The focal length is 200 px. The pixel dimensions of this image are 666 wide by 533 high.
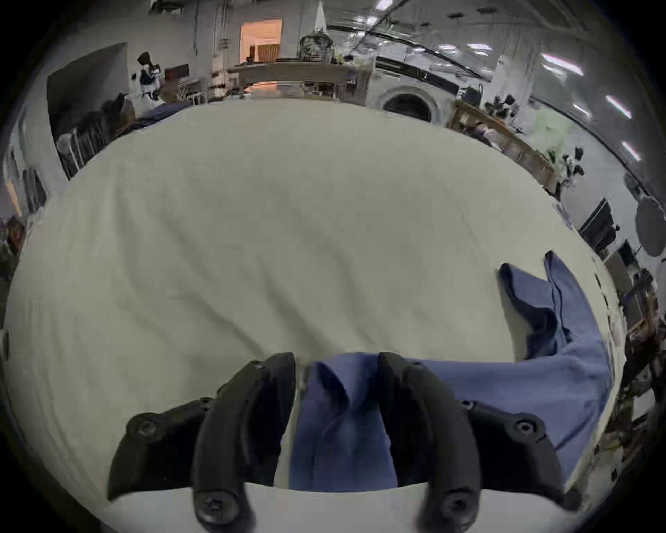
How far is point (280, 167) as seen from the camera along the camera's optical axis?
202 mm

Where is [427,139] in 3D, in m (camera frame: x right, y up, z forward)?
(0.245, 0.331, 0.405)

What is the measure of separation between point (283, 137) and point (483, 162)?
548 mm

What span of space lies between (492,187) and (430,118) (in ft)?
3.711

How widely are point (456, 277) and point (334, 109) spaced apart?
1.821 feet

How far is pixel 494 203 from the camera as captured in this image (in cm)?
25.8

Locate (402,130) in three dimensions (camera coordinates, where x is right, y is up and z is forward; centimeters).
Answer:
(17.3, 34.3, 40.1)

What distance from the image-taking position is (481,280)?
0.156 m

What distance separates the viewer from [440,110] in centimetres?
90.7

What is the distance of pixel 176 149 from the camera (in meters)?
0.218

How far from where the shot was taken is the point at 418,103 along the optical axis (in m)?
0.916

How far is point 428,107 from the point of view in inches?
35.96

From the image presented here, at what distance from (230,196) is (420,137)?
0.468 m

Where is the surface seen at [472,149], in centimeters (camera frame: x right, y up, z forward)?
(47.1, 39.8, 48.3)

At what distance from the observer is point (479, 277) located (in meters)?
0.158

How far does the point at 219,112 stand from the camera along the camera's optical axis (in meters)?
0.363
